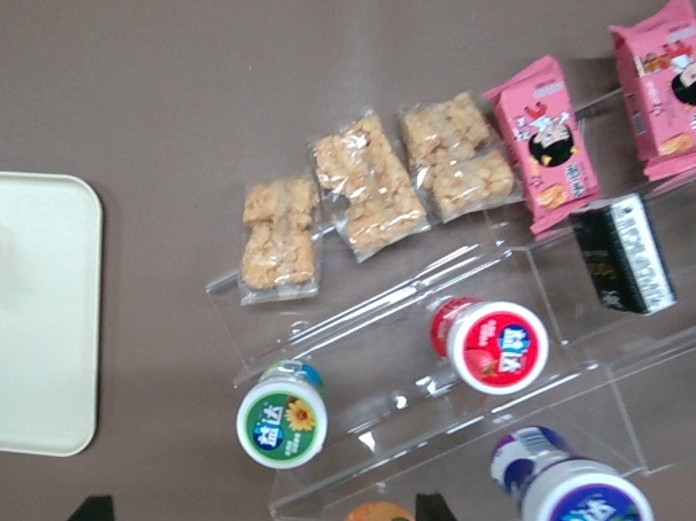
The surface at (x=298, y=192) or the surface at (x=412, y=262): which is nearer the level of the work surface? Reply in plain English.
The surface at (x=412, y=262) is lower.
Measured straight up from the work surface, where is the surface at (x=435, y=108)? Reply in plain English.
Its height is 2.2 cm.
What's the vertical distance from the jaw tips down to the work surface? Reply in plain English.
The drop is 32.6 cm.
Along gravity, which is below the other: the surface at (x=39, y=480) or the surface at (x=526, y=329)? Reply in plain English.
It's the surface at (x=39, y=480).
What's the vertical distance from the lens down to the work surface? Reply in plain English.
It's 47.5 cm up.
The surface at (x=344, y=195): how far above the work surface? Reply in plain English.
Its height is 2.8 cm.
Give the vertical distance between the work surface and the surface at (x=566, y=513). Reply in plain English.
It's 23.1 cm up.
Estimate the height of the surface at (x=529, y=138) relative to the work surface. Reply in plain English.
It's 6.7 cm up.
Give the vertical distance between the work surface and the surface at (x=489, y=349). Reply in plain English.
Its height is 16.9 cm.
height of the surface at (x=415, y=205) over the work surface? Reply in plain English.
It's 5.6 cm up.
